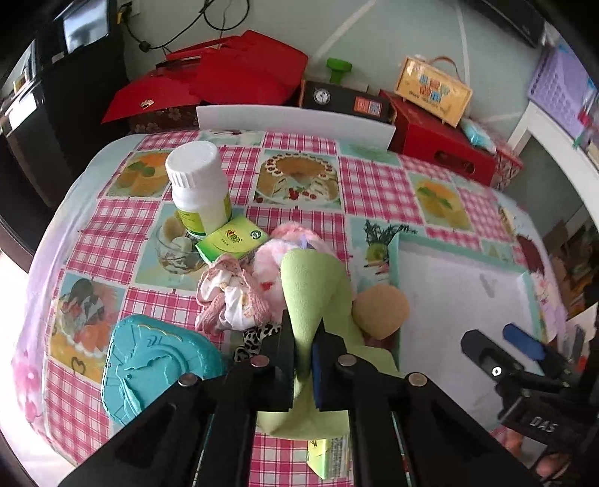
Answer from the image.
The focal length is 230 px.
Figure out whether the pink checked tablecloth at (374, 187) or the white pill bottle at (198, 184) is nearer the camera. the white pill bottle
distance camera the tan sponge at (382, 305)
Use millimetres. 186mm
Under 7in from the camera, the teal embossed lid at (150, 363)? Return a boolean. true
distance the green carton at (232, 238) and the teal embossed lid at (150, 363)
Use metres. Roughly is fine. 0.15m
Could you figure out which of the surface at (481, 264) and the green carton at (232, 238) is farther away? the surface at (481, 264)
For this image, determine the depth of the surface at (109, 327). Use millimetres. 175mm
